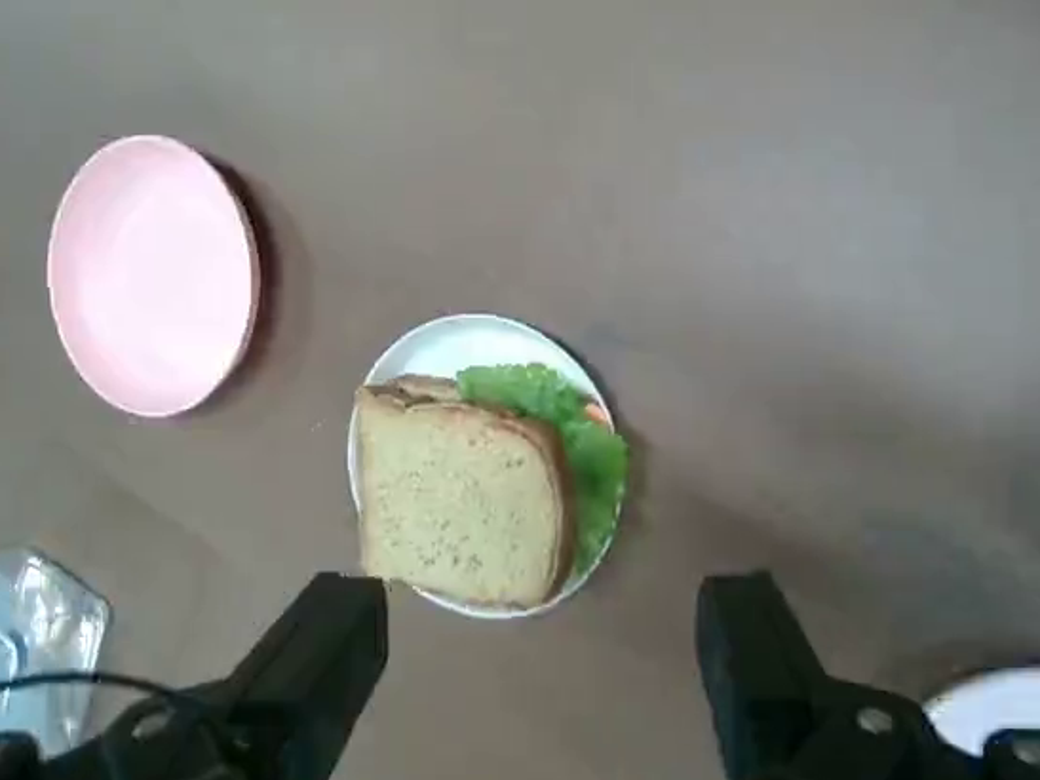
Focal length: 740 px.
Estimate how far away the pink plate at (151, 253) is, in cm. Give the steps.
True size ≈ 19.8 cm
Edge pixels: (153, 137), (153, 415)
Apparent size = 415 − 137 = 278 px
Distance = focal length × true size ÷ apparent size = 740 × 19.8 ÷ 278 = 52.7 cm
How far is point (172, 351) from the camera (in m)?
0.544
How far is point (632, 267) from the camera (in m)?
0.423
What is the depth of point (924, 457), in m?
0.375
